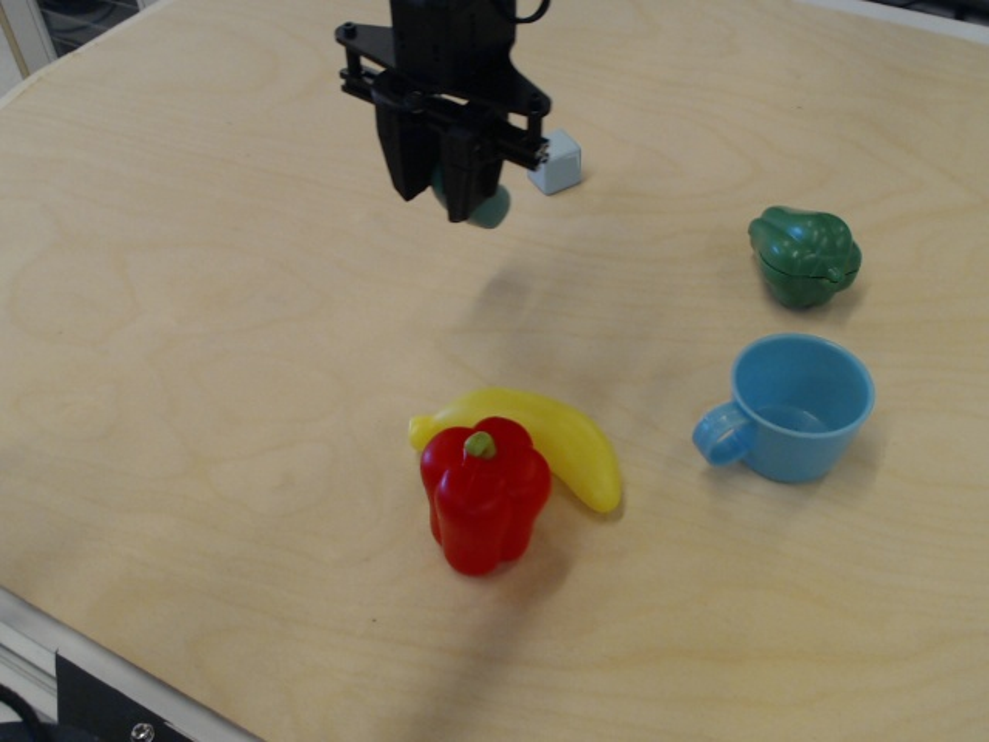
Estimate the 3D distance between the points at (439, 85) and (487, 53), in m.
0.026
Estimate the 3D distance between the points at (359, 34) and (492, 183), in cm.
8.2
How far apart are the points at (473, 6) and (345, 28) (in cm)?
6.8
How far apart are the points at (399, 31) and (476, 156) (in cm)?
5.5
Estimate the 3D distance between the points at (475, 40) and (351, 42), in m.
0.056
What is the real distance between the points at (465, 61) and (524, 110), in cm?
3.2
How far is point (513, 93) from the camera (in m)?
0.360
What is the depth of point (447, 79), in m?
0.359
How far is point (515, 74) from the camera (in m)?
0.368
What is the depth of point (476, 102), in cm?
36.0
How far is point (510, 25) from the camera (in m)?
0.377
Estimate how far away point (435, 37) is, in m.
0.348
